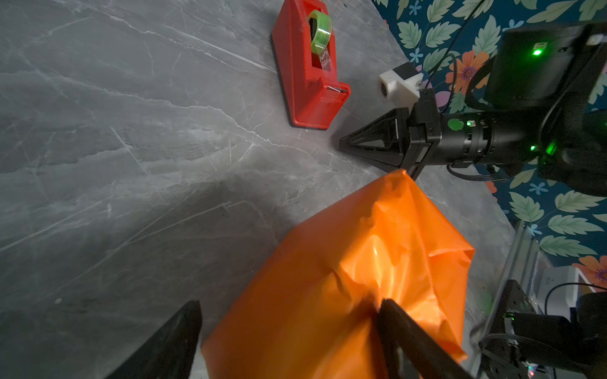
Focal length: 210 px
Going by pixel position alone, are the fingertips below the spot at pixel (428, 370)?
No.

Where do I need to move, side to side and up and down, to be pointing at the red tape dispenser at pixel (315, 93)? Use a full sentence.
Pointing the fingers straight at the red tape dispenser at pixel (315, 93) calls for a shift of 2.4 centimeters to the right and 7.0 centimeters up.

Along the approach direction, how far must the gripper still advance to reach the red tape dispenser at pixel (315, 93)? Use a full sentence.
Ignoring sideways offset, the red tape dispenser at pixel (315, 93) is ahead of the fingertips along the approach axis by 20.1 centimeters.

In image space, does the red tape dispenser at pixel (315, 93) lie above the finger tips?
Yes.

